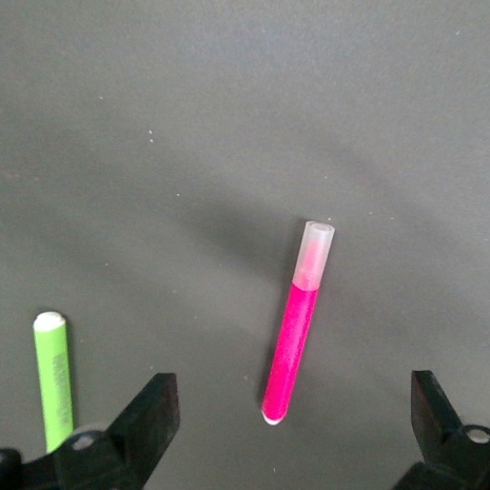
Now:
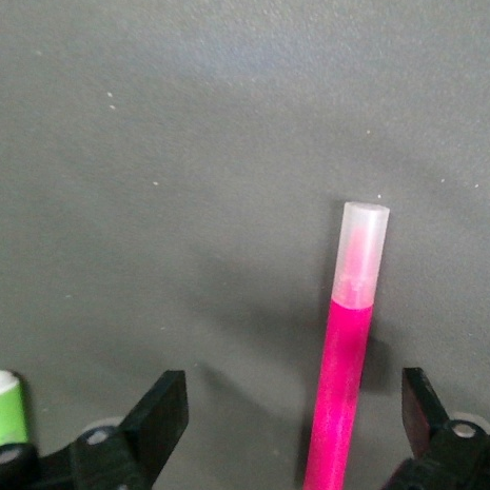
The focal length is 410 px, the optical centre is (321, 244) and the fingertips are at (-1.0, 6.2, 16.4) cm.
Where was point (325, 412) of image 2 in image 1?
[282, 352]
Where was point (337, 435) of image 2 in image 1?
[289, 367]
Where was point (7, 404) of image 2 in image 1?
[57, 336]
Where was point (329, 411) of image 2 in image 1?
[285, 351]
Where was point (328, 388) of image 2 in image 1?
[286, 337]
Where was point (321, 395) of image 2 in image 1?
[281, 340]
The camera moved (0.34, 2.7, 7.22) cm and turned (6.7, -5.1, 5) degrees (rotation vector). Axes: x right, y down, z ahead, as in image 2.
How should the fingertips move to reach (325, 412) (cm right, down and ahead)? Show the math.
Match in image 1: (282, 352)
Lens distortion: small
Without the rotation = (282, 352) rotated by (-6.7, 5.1, -5) degrees = (330, 406)
Parallax in y = 406 − 412 = -6 px, too small to triangulate
Depth ≈ 15.1 cm
Right of the camera = (x − centre x) × depth / focal length = (325 − 321) × 15.1 / 410 = 0.1 cm
Down from the camera = (y − centre y) × depth / focal length = (412 − 244) × 15.1 / 410 = 6.2 cm
From the fingertips = (right, down, depth) − fingertips = (0.1, 6.2, 15.1) − (-1.0, 6.2, 16.4) = (1.1, 0.0, -1.3) cm
If I closed now, would that point be between the fingertips? yes
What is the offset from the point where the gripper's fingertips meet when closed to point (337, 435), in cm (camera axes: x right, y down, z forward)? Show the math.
Match in image 1: (289, 367)
Lens distortion: small, but the parallax is too slight for a reliable depth
Depth ≈ 15.2 cm
Right of the camera = (x − centre x) × depth / focal length = (337 − 321) × 15.2 / 410 = 0.6 cm
Down from the camera = (y − centre y) × depth / focal length = (435 − 244) × 15.2 / 410 = 7.1 cm
From the fingertips = (right, down, depth) − fingertips = (0.6, 7.1, 15.2) − (-1.0, 6.2, 16.4) = (1.6, 0.9, -1.2) cm
If I closed now, would that point be between the fingertips? yes
